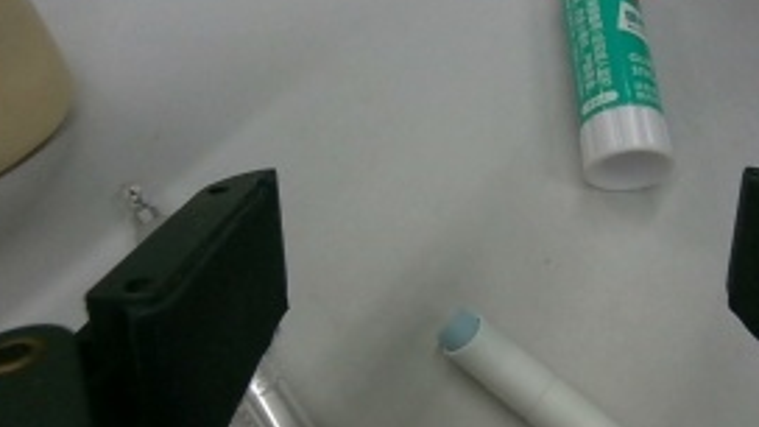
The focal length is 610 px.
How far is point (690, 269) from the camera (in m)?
0.175
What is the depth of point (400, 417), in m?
0.145
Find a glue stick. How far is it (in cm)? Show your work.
Location: (623, 121)
Edges: (574, 57), (646, 47)
Span in pixels = sqrt((646 - 574)^2 + (57 - 47)^2) = 73 px
Physical span ≈ 2.2 cm
Depth = focal length * physical span / span in pixels = 610 * 2.2 / 73 = 18.4 cm
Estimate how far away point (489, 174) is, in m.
0.183
